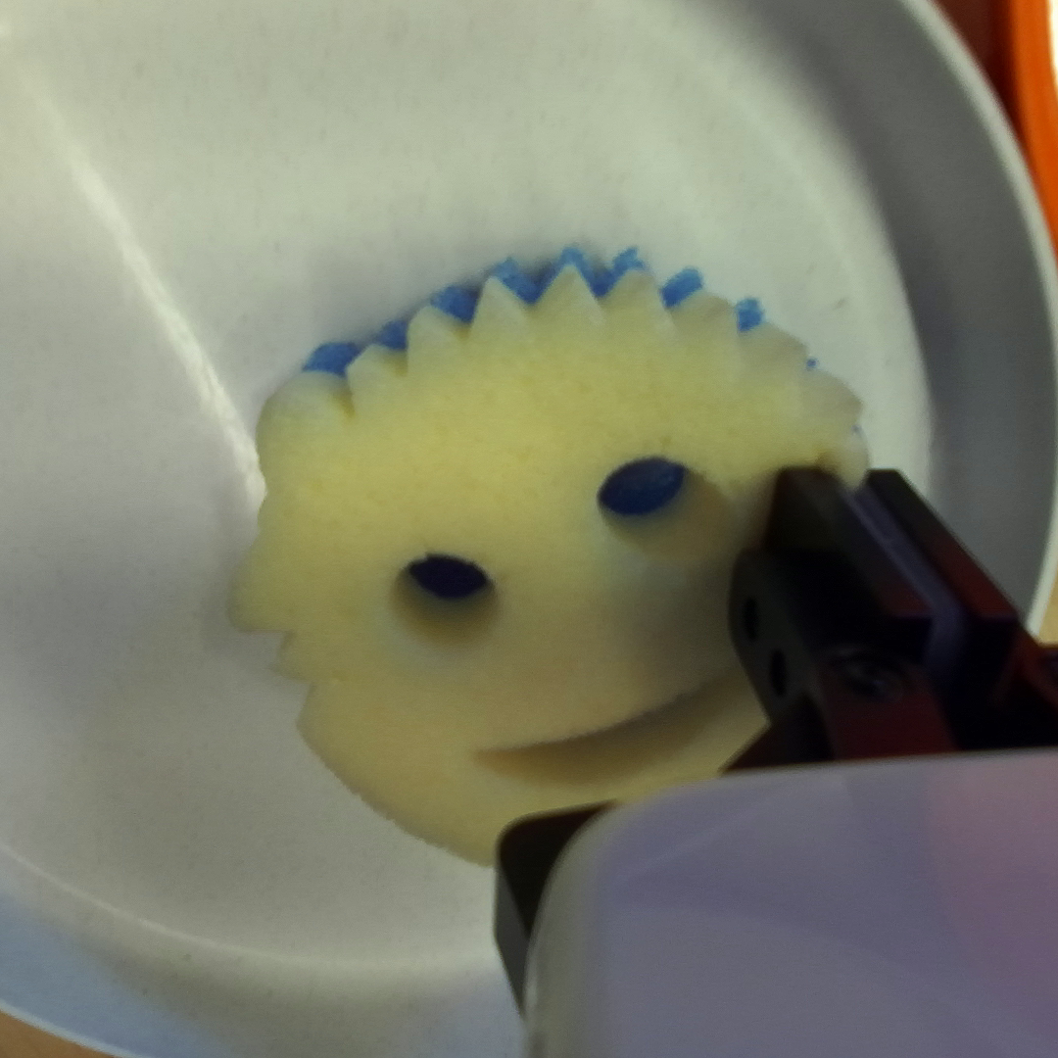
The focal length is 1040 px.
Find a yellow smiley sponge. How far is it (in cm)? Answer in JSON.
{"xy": [519, 468], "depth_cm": 15.4}
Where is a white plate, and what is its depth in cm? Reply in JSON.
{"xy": [10, 221], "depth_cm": 17.9}
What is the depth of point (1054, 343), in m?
0.17
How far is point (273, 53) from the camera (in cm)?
16.9
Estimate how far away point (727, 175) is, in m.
0.18
